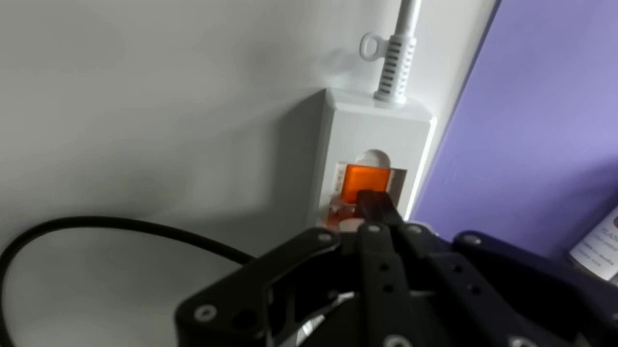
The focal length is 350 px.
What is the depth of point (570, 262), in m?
0.23
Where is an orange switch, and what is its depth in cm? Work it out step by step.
Location: (365, 177)
Edge pixels: (343, 183), (386, 187)
Apparent size = √((386 - 343)² + (187 - 183)²) = 43 px
Physical size ≈ 2.1 cm
Distance from the camera = focal length · physical size / apparent size = 350 · 2.1 / 43 = 17.1 cm
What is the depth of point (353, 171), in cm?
16.7
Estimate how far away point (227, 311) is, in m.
0.09
